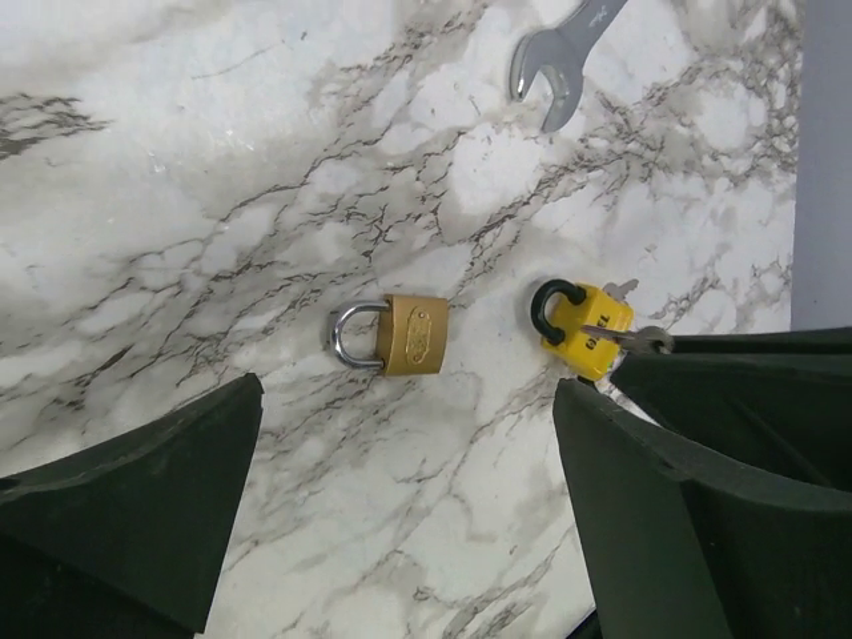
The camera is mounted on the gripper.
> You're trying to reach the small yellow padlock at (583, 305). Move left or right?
I'm going with right.
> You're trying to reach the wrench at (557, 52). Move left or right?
I'm going with right.
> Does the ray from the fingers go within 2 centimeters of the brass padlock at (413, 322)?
No.
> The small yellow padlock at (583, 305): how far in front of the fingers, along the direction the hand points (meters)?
0.117 meters from the fingertips.
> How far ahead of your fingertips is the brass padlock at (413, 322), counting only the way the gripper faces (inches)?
It's 2.8 inches.
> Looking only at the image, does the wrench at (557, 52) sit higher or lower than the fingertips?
In the image, the wrench at (557, 52) appears higher than the fingertips.
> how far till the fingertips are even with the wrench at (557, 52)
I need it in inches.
Around 7.9 inches forward.
